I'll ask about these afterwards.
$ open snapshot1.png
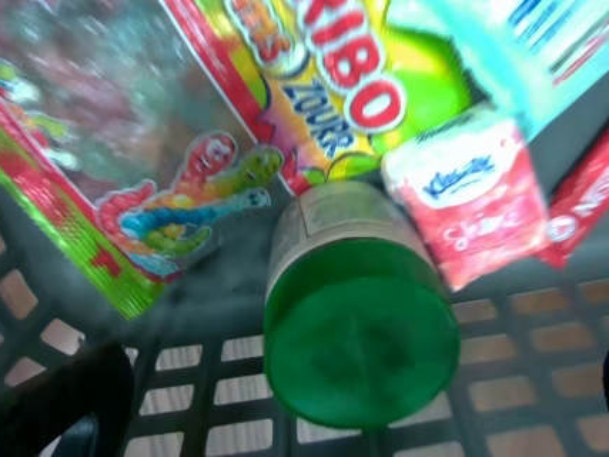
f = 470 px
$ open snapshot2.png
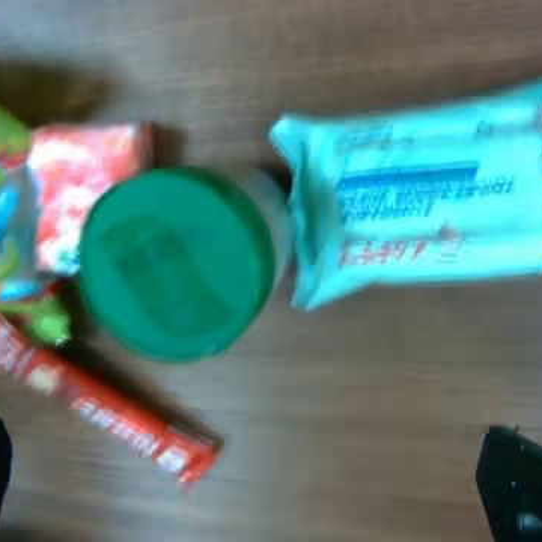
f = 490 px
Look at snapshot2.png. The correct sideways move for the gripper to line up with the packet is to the right.
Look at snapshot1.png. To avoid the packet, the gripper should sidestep left.
